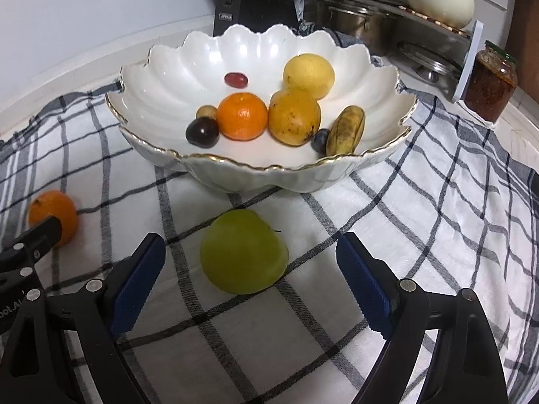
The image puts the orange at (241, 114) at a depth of 0.202 meters.
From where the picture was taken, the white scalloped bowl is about 0.247 meters away.
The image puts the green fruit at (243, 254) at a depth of 0.113 meters.
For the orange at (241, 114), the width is 0.045 meters.
